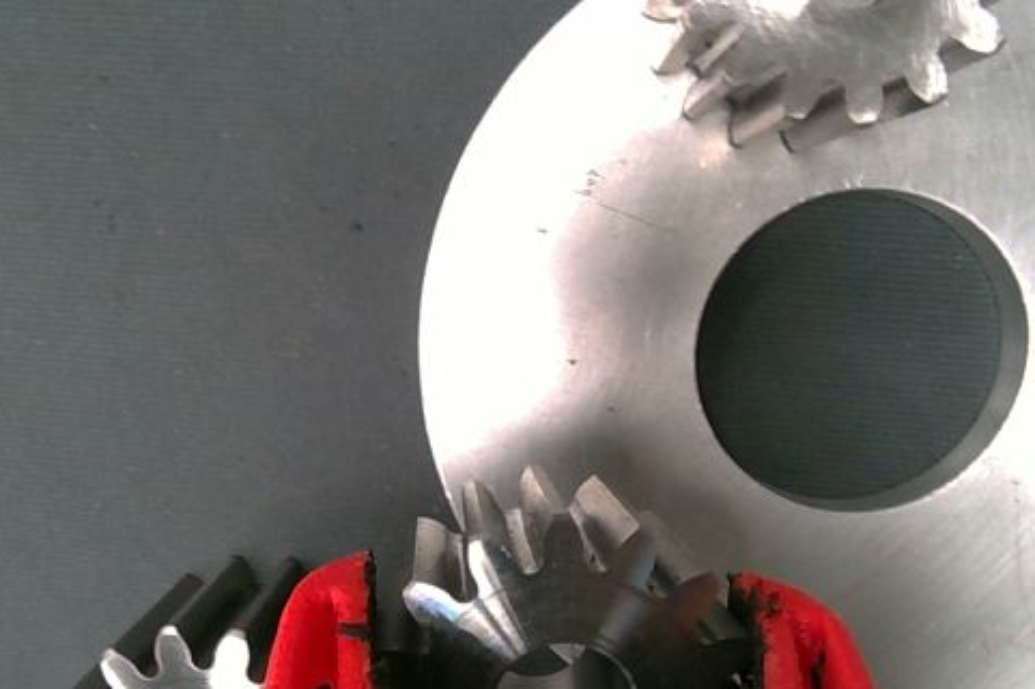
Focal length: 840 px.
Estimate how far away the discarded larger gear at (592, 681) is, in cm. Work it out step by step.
Real span ≈ 3.0 cm
Opposite edges: (433, 681), (730, 681)
Span in the image = 730 - 433 = 297 px
Depth = focal length * real span / span in the image = 840 * 3.0 / 297 = 8.5 cm
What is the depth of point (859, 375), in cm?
13.7
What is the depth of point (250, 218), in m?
0.141
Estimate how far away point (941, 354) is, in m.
0.137
